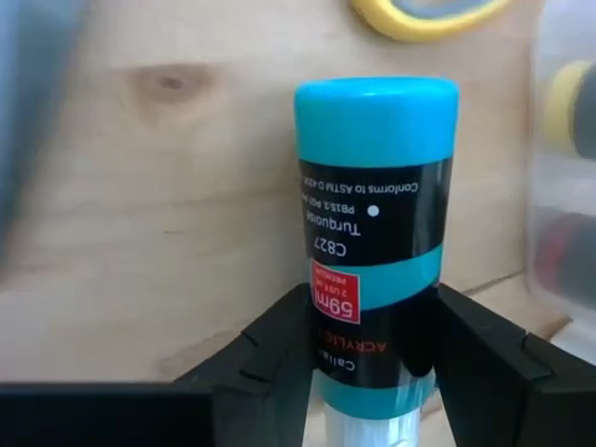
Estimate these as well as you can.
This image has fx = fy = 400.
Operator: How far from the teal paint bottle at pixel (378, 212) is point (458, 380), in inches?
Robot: around 1.5 inches
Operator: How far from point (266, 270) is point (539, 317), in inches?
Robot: around 5.0 inches
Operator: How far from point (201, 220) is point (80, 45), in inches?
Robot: around 1.7 inches
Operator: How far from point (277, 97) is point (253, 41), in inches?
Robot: around 0.5 inches
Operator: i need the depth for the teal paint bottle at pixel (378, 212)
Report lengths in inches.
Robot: around 3.2 inches
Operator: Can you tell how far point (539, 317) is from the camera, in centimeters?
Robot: around 16.2 centimeters
